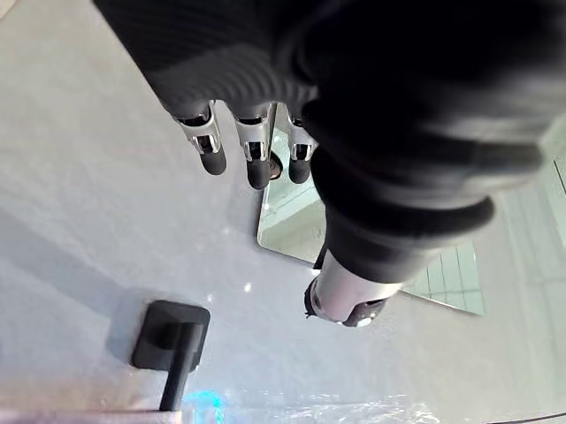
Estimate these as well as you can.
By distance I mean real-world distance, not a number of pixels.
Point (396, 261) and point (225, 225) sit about 0.262 m from each other.
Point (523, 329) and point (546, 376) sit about 0.155 m from each other.
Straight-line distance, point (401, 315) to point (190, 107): 0.484 m.
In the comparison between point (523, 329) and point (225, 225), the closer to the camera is point (225, 225).
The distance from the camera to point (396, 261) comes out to 0.072 m.
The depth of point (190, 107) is 0.083 m.
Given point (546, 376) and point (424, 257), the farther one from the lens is point (546, 376).
